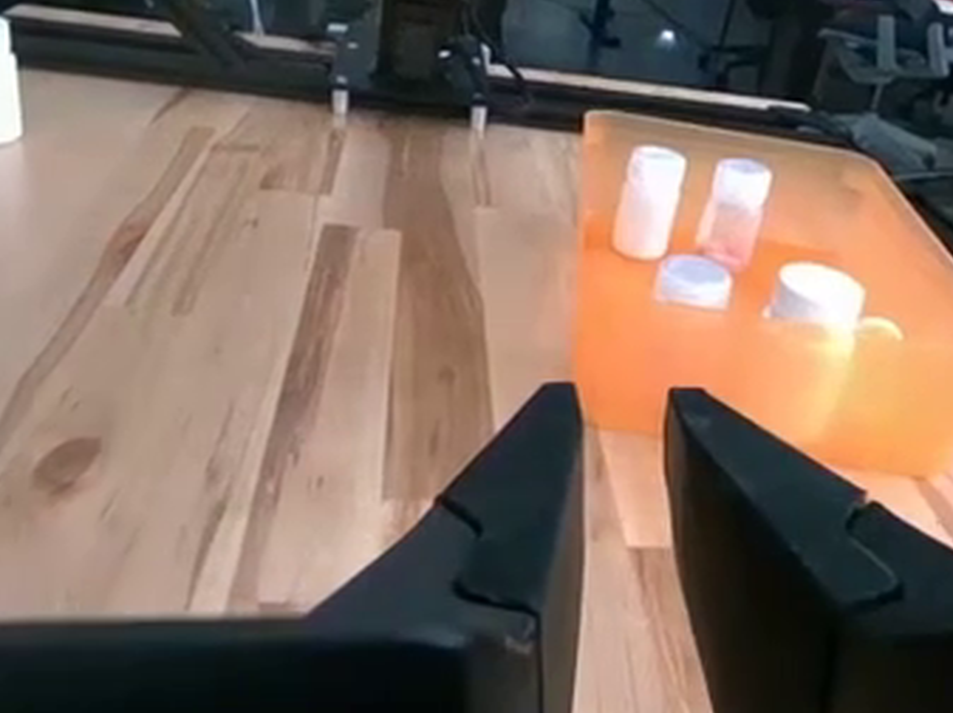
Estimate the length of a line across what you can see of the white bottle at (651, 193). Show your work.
True size ≈ 6.7 cm
Edge pixels: (636, 259), (662, 149)
Apparent size = √((662 − 636)² + (259 − 149)²) = 113 px
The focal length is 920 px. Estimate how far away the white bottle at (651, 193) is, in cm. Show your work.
Distance from the camera = focal length × true size ÷ apparent size = 920 × 6.7 ÷ 113 = 54.5 cm
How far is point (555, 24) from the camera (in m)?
3.325
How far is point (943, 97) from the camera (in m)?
3.491
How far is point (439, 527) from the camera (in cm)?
7.1
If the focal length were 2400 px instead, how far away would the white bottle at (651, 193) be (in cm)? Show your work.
Distance from the camera = focal length × true size ÷ apparent size = 2400 × 6.7 ÷ 113 = 142.3 cm
